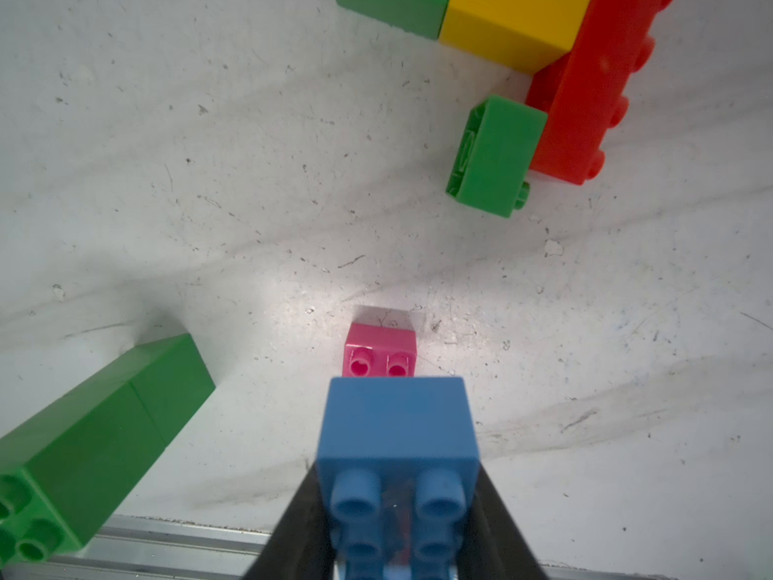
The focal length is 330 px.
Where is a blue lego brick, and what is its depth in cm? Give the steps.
Location: (396, 459)
Endpoints: (319, 478), (475, 478)
Size in pixels = 475 - 319 = 156 px
Physical size: about 3.4 cm
Depth = focal length * physical size / size in pixels = 330 * 3.4 / 156 = 7.2 cm
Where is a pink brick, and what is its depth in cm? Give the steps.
Location: (379, 349)
Endpoints: (344, 349), (416, 355)
Size in pixels = sqrt((416 - 344)^2 + (355 - 349)^2) = 72 px
Physical size: about 3.1 cm
Depth = focal length * physical size / size in pixels = 330 * 3.1 / 72 = 14.2 cm
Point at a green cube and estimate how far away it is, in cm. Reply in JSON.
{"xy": [488, 186], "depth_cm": 11.0}
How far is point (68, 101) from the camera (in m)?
0.134
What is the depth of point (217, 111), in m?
0.134
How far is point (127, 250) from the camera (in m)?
0.152
